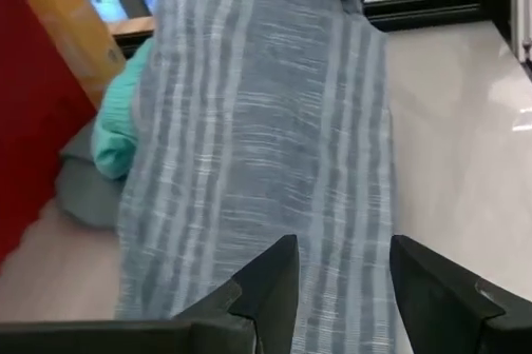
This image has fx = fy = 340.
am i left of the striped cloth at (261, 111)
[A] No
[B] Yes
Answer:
A
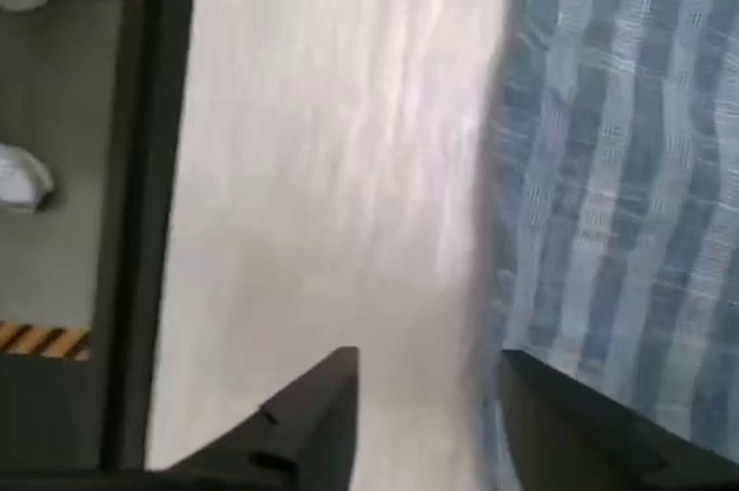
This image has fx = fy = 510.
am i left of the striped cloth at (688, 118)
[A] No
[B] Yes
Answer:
B
